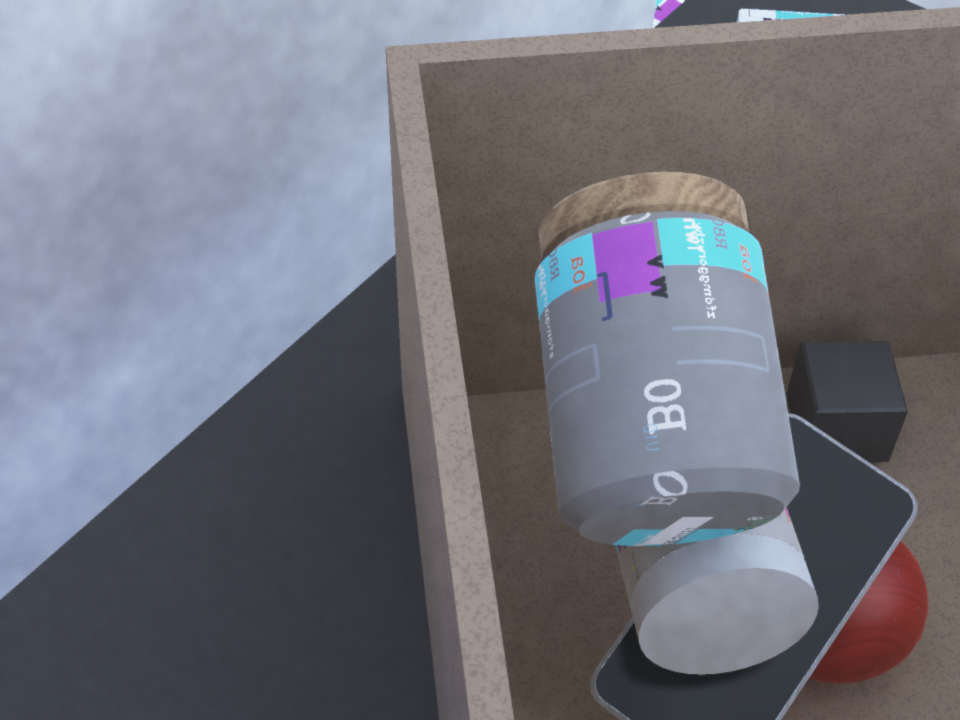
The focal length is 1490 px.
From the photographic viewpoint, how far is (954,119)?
0.651m

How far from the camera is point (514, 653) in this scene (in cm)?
66.7

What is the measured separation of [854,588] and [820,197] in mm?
184

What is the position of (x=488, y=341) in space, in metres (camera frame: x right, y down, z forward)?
(0.004, -0.009, 0.729)

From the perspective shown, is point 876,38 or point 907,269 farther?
point 907,269

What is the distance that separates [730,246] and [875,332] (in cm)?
29.4

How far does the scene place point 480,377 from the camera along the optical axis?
75.0 centimetres

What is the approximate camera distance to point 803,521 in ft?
2.002

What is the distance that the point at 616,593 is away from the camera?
0.688 meters

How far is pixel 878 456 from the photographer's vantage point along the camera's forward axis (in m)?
0.731

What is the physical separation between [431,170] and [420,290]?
60mm

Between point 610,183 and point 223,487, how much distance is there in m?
0.308

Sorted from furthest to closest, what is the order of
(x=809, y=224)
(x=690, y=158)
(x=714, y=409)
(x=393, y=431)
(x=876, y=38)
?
(x=393, y=431) > (x=809, y=224) > (x=690, y=158) > (x=876, y=38) > (x=714, y=409)

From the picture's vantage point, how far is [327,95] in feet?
2.765

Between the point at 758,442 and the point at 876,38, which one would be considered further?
the point at 876,38

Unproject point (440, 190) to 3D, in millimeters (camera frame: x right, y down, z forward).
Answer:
(-17, -74, 646)

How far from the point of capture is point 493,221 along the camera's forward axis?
2.182 ft
